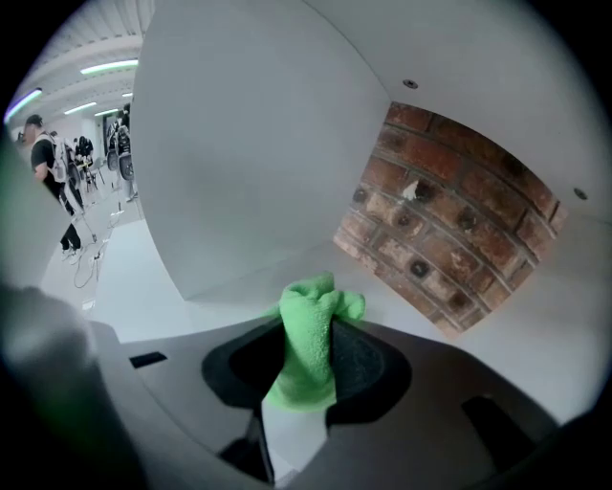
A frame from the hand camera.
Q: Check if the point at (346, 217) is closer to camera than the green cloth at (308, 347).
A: No.
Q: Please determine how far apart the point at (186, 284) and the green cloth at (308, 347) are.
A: Roughly 11.0 cm.
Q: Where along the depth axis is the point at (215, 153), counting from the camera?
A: Roughly 6.2 cm.
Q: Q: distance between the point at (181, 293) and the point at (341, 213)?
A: Roughly 21.9 cm.
